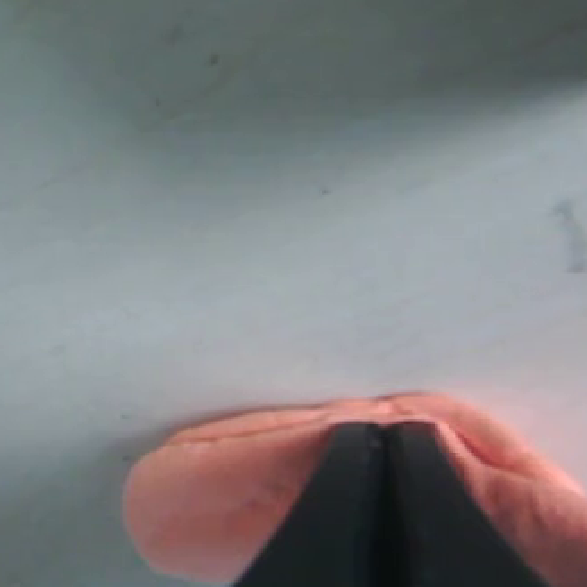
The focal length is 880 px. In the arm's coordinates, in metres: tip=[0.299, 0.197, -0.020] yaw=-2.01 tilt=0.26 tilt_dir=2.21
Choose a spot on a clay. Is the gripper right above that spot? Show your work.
Clay: pixel (208, 501)
Going straight down, the gripper lands at: (386, 493)
Gap right in the picture ≈ -0.021 m
Gap up in the picture ≈ 0.005 m
Picture right, in the arm's axes = (cos(yaw), sin(yaw)) = (cos(-2.01), sin(-2.01)) = (-0.425, -0.905)
Picture up, in the arm's axes = (-sin(yaw), cos(yaw)) = (0.905, -0.425)
Move = gap right · picture right + gap up · picture up = -0.021 · (-0.425, -0.905) + 0.005 · (0.905, -0.425) = (0.013, 0.017) m
Goal = tip + move = (0.299, 0.197) + (0.013, 0.017) = (0.312, 0.214) m
Distance to move = √(0.013² + 0.017²) = 0.021 m
Lined up (within 0.02 m)? 0.021 ≥ 0.02, so no
